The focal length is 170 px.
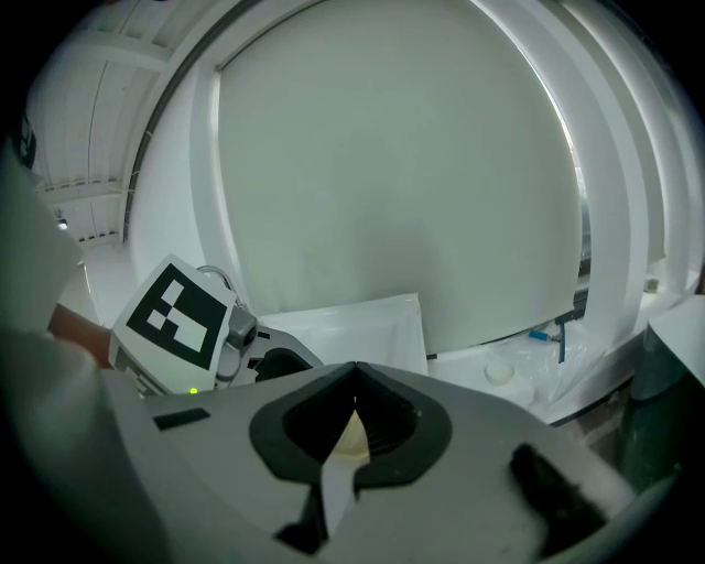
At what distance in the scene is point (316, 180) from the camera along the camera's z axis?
0.537 meters

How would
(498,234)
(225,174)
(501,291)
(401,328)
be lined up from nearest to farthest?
(401,328), (498,234), (501,291), (225,174)

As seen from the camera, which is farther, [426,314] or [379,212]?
[426,314]

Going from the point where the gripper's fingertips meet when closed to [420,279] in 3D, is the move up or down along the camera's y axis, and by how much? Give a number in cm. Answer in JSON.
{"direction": "up", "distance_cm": 5.9}

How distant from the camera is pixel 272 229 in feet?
2.065

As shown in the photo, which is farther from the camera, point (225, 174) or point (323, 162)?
point (225, 174)

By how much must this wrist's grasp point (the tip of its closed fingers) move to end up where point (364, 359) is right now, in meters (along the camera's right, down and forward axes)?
(0.024, 0.089, 0.176)

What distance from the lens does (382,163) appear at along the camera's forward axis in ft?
1.557

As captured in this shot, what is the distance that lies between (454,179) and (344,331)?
22.30 inches

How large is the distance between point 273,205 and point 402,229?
510 millimetres

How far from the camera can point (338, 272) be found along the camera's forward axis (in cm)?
61.3

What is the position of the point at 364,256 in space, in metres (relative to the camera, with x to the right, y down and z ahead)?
(0.034, -0.088, 0.575)

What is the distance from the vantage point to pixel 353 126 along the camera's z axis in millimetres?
454

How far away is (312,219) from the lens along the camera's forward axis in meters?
0.581

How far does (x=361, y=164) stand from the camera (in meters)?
0.489

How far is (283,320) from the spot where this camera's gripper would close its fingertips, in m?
0.423

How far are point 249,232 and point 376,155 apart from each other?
24.00 inches

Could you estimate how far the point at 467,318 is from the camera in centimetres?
55.1

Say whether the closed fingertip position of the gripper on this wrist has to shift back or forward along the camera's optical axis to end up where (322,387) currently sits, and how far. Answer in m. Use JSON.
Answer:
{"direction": "back", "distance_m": 0.034}

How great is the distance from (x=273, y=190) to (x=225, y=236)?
344mm

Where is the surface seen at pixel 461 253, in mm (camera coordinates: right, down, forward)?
(357, -91, 498)

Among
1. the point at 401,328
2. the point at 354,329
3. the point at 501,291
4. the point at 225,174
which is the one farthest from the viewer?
the point at 225,174

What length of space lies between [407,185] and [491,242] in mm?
345

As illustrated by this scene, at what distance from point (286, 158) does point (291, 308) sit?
630 millimetres

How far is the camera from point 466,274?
1.679ft

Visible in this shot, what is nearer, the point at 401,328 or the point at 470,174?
the point at 401,328

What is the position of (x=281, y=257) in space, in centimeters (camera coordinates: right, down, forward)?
(-30.3, -9.9, 65.3)
